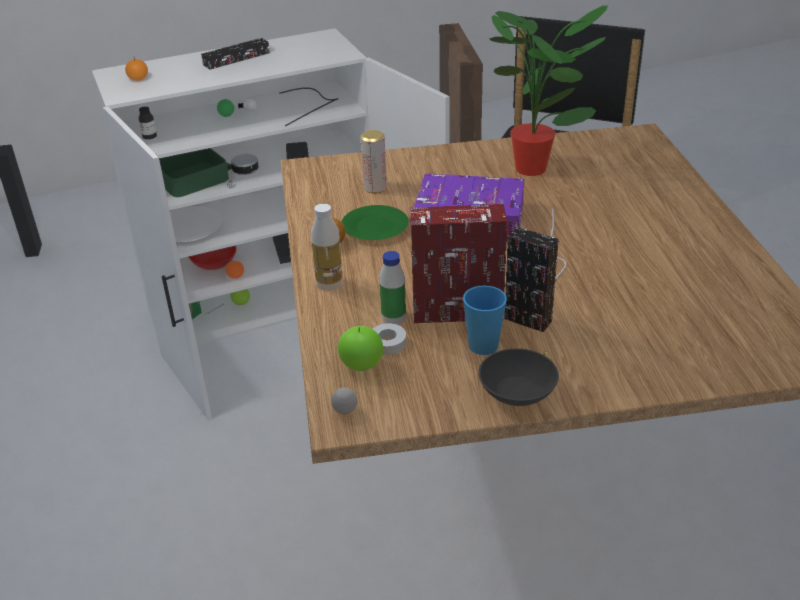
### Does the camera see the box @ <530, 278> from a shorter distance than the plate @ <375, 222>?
yes

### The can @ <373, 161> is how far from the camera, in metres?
2.04 metres

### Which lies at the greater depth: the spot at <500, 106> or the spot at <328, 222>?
the spot at <500, 106>

